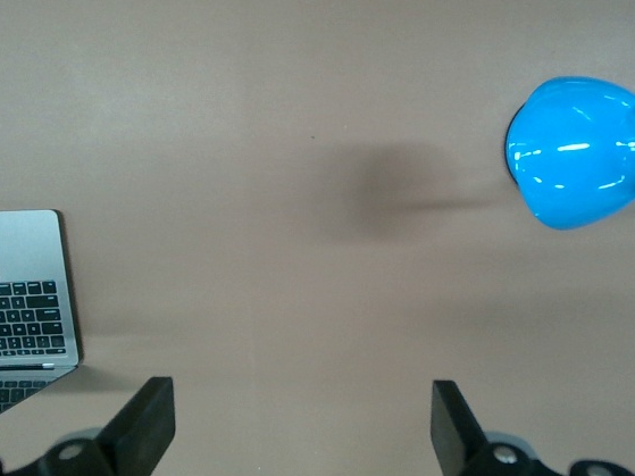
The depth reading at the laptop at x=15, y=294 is fifty-eight centimetres.
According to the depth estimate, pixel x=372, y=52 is fifty-two centimetres from the camera.
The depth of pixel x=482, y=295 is fifty-seven centimetres.
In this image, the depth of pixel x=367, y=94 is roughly fifty-three centimetres.
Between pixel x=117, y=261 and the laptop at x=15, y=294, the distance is fourteen centimetres.
